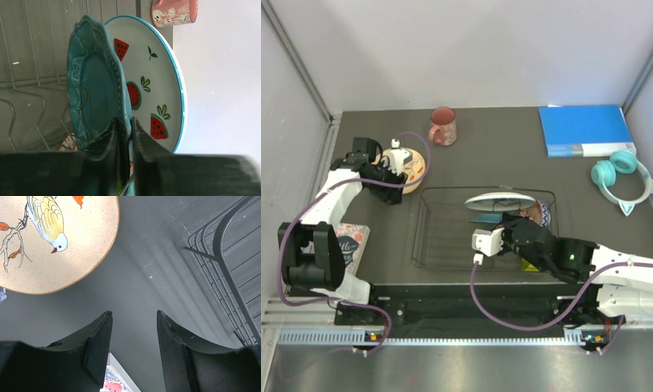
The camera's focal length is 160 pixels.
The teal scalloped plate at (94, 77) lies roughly 7 centimeters from the fingertips.
